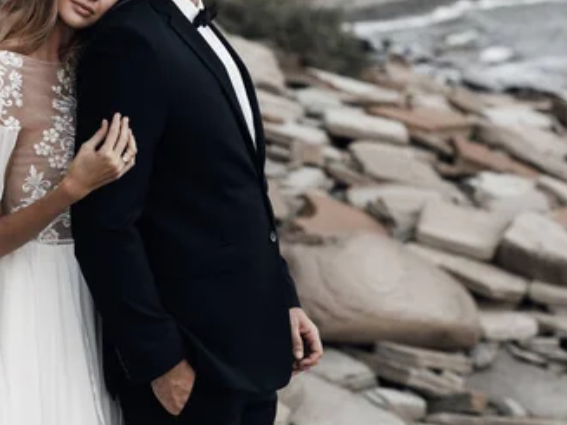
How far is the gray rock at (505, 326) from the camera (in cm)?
528.1
